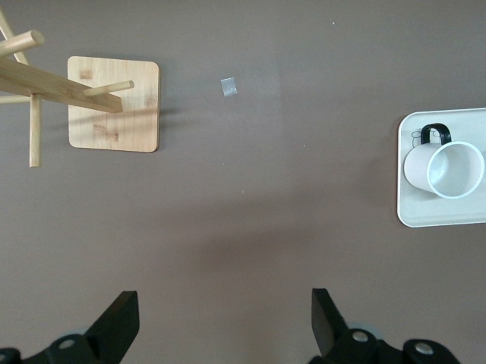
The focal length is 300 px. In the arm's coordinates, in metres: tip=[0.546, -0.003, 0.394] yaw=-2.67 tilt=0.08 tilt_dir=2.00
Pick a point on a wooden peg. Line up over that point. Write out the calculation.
Wooden peg: at (36, 105)
Where the gripper would land: (240, 182)
Offset right in the image ≈ -0.215 m
Offset up in the image ≈ 0.125 m
Image right, in the arm's axes = (cos(yaw), sin(yaw)) = (cos(-2.67), sin(-2.67)) = (-0.891, -0.454)
Image up, in the arm's axes = (-sin(yaw), cos(yaw)) = (0.454, -0.891)
Move = offset right × image right + offset up × image up = -0.215 × (-0.891, -0.454) + 0.125 × (0.454, -0.891) = (0.248, -0.014) m
New position = tip + move = (0.546, -0.003) + (0.248, -0.014) = (0.794, -0.017) m
Length of the move = √(0.248² + (-0.014)²) = 0.248 m
Lined up already (within 0.02 m)? 0.248 ≥ 0.02, so no
